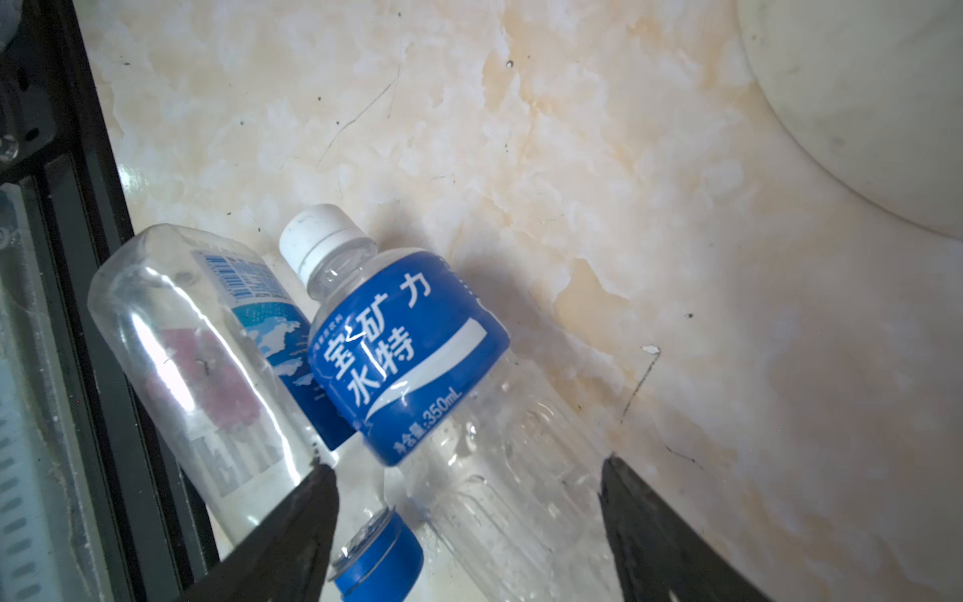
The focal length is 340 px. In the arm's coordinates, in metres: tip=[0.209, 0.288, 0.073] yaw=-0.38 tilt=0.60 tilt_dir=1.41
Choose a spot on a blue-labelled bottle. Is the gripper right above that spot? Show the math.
Blue-labelled bottle: pixel (526, 534)
Going straight down, the gripper lands at: (483, 418)
Gap right in the image ≈ 0.019 m
Gap up in the image ≈ -0.046 m
Image right, in the arm's axes = (cos(yaw), sin(yaw)) = (cos(-0.38), sin(-0.38)) = (0.929, -0.371)
Image up, in the arm's axes = (-sin(yaw), cos(yaw)) = (0.371, 0.929)
Move = gap right × image right + gap up × image up = 0.019 × (0.929, -0.371) + (-0.046) × (0.371, 0.929) = (0.001, -0.050) m
Target = tip + move = (0.209, 0.288) + (0.001, -0.050) = (0.210, 0.238) m
Distance to move = √(0.001² + (-0.050)²) = 0.050 m
Lined up (within 0.02 m)? 0.050 ≥ 0.02, so no
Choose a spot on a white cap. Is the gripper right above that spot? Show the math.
White cap: pixel (322, 227)
Going straight down, the gripper lands at: (483, 418)
Gap right in the image ≈ -0.056 m
Gap up in the image ≈ 0.076 m
Image right, in the arm's axes = (cos(yaw), sin(yaw)) = (cos(-0.38), sin(-0.38)) = (0.929, -0.371)
Image up, in the arm's axes = (-sin(yaw), cos(yaw)) = (0.371, 0.929)
Move = gap right × image right + gap up × image up = -0.056 × (0.929, -0.371) + 0.076 × (0.371, 0.929) = (-0.024, 0.091) m
Target = tip + move = (0.209, 0.288) + (-0.024, 0.091) = (0.185, 0.379) m
Distance to move = √((-0.024)² + 0.091²) = 0.094 m
Lined up (within 0.02 m)? 0.094 ≥ 0.02, so no
